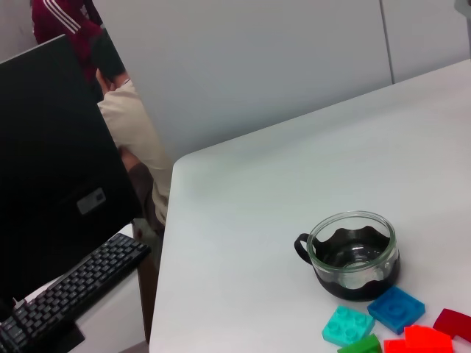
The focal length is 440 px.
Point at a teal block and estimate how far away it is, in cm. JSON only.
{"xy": [349, 325], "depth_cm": 36.0}
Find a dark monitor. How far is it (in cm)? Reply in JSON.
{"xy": [68, 196], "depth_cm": 73.4}
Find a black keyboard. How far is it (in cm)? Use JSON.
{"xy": [33, 323], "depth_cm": 78.4}
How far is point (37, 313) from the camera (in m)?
0.81
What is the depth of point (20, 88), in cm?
62.8
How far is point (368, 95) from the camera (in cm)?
69.4
